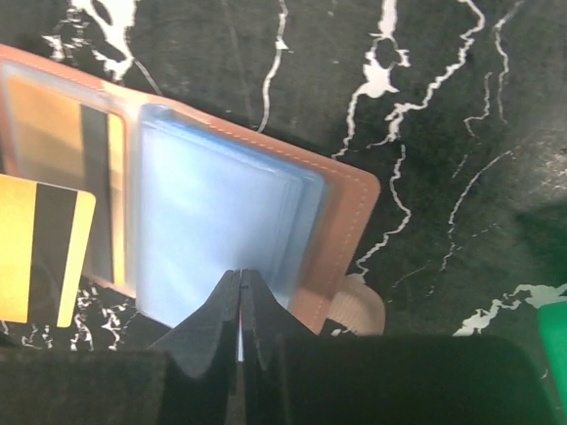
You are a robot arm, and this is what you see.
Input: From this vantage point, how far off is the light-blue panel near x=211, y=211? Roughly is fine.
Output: 15 cm.
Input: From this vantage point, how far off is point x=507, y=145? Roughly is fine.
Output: 11 cm.
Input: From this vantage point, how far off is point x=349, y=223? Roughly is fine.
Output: 14 cm.
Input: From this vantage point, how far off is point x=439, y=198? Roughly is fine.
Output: 13 cm.
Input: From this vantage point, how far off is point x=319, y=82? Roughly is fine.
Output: 12 cm.
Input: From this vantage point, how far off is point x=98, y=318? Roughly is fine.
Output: 23 cm.
